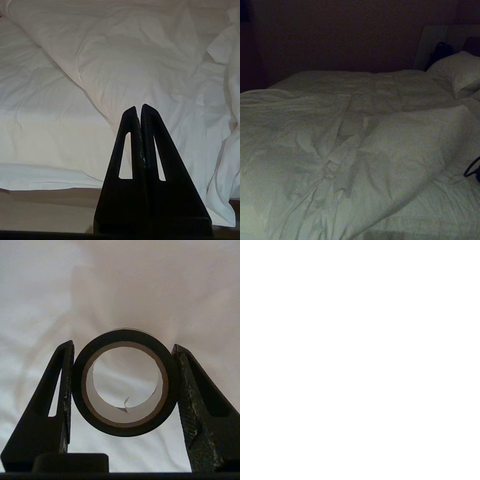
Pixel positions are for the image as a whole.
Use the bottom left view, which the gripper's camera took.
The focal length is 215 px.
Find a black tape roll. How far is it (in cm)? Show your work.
Location: (124, 426)
Endpoints: (122, 436), (127, 329)
Size in the image = sqrt((127 - 122)**2 + (436 - 329)**2) = 107 px
True size ~ 5.8 cm
Distance = focal length * true size / size in the image = 215 * 5.8 / 107 = 11.7 cm
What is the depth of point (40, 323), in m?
0.17
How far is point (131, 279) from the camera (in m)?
0.15
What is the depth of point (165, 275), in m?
0.14
